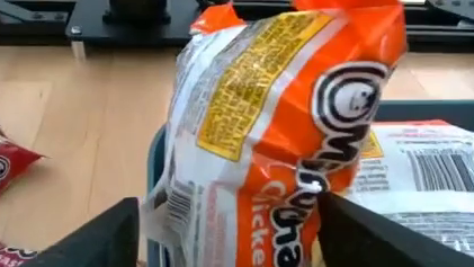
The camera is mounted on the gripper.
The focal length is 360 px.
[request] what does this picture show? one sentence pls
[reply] A gripper's dark fingers around an orange and white Maruchan packet over a teal bin on a light wood surface.
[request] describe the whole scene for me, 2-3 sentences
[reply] An orange and white Maruchan chicken packet is up close to the camera, between dark blurry gripper fingers and above a dark teal bin. Another packet with a barcode lies in the bin on the right, and parts of red packaging show at the left edge. It's all on a light wood surface, with black metal hardware along the top.
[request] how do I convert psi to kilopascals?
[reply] Multiply the psi value by about 6.895 to get kilopascals.
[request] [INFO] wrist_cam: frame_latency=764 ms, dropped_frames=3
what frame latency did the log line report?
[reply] The log reports a frame latency of 764 ms.
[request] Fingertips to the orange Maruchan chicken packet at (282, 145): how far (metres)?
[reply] 0.037 m.
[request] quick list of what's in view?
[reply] Orange and white Maruchan packet, another packet with a barcode, teal bin, red packaging, dark gripper fingers, black metal hardware and a light wood surface.
